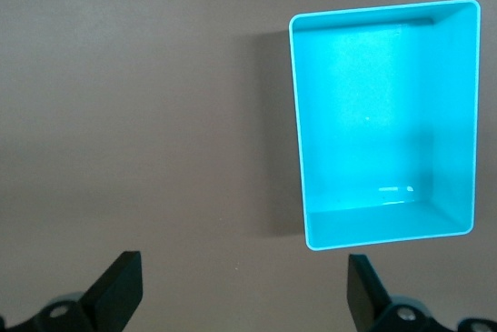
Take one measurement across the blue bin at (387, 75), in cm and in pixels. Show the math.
True span: about 25.8 cm
Edge pixels: (298, 132), (476, 117)
Span in pixels = sqrt((476 - 298)^2 + (132 - 117)^2) = 179 px
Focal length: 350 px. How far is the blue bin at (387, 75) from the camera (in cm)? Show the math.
Depth = focal length * true span / span in pixels = 350 * 25.8 / 179 = 50.4 cm
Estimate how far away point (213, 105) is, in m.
0.551
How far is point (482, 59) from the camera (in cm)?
55.2
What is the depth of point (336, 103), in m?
0.556
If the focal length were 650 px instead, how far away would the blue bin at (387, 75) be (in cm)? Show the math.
Depth = focal length * true span / span in pixels = 650 * 25.8 / 179 = 93.7 cm
